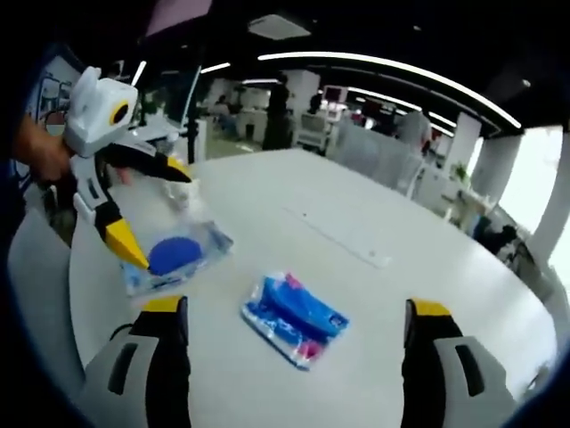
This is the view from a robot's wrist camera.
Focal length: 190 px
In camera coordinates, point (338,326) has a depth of 23.7 cm.
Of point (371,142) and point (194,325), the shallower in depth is point (194,325).
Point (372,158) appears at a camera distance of 110.2 cm.
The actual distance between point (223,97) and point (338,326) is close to 580.8 cm.
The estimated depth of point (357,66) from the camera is 364.2 cm.
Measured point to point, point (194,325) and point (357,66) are 570.7 cm apart.
